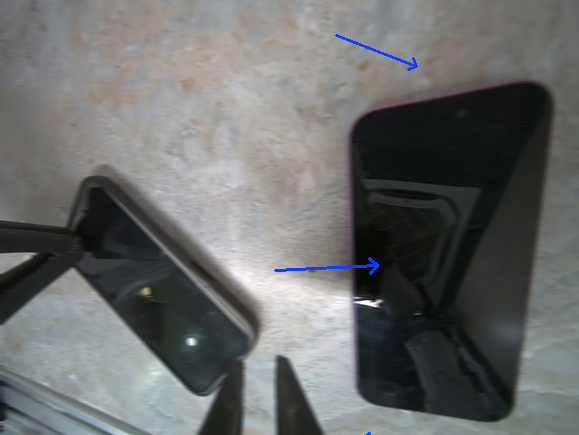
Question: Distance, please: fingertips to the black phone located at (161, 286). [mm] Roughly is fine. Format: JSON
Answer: {"result_mm": 92}

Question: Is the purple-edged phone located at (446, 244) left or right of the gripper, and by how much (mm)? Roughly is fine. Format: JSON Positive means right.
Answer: {"right_mm": 87}

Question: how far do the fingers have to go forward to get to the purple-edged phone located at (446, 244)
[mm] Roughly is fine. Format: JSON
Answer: {"result_mm": 33}

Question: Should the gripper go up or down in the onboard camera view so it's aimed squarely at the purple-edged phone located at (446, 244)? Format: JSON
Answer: {"result": "up"}

